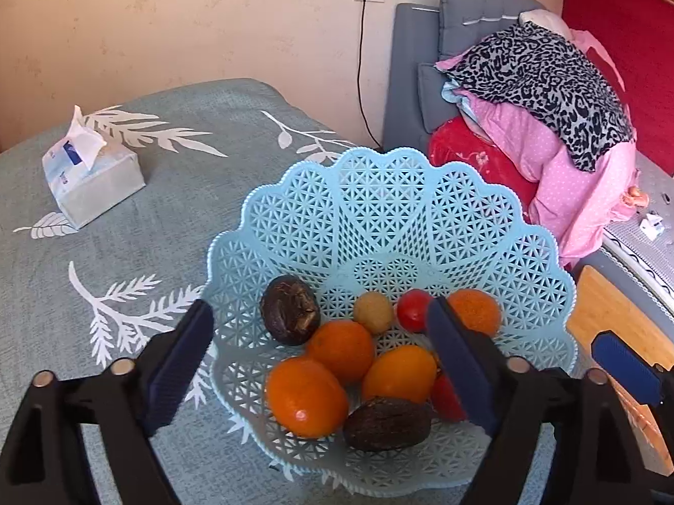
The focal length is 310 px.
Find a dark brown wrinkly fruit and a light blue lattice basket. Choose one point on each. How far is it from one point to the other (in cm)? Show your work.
Dark brown wrinkly fruit: at (290, 311), depth ≈ 16.3 cm
Light blue lattice basket: at (392, 224), depth ≈ 23.3 cm
Gap in the image plane ≈ 8.4 cm
Depth gap = 23.3 − 16.3 = 7.0 cm
Straight-line distance = √(gap in the image plane² + depth gap²) = √(8.4² + 7.0²) = 10.9 cm
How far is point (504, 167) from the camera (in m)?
1.08
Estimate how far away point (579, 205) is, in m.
0.80
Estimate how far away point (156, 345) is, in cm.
7.5
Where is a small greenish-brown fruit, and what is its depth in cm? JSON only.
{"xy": [372, 307], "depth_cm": 17.5}
